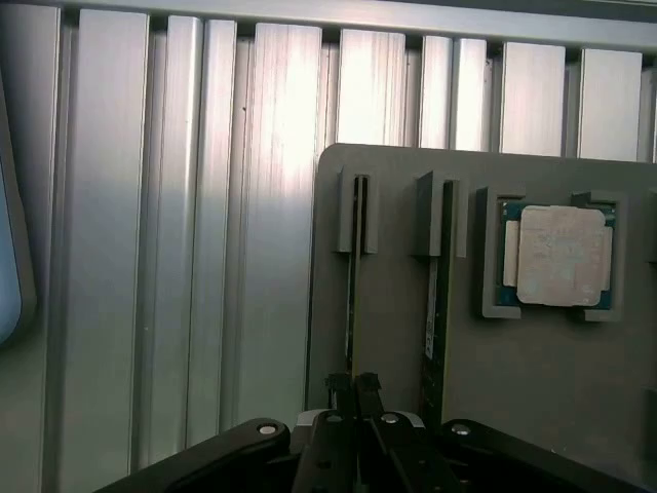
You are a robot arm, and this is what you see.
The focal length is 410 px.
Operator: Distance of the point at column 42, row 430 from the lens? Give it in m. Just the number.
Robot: 0.18
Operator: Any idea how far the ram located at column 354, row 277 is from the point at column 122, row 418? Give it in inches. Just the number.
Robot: 5
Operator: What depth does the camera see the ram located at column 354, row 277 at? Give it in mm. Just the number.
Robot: 174
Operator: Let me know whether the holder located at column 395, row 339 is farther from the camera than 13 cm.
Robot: Yes
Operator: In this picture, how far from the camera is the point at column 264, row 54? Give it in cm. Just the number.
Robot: 19
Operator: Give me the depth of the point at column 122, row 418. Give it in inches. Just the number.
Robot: 7
